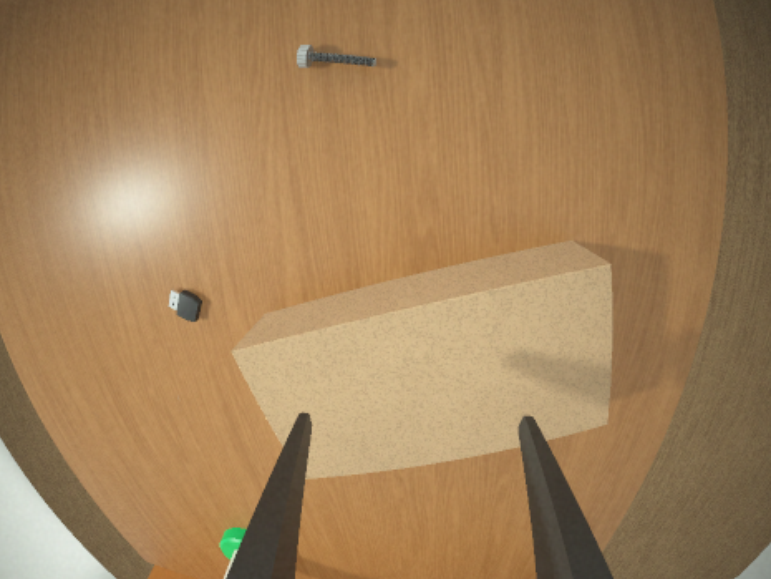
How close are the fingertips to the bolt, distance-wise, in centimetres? About 19.6 cm.
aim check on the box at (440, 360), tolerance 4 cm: Yes
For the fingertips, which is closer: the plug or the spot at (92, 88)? The closer one is the plug.
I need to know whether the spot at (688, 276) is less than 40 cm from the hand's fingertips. Yes
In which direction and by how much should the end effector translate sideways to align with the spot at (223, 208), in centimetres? It's 12.2 cm left.
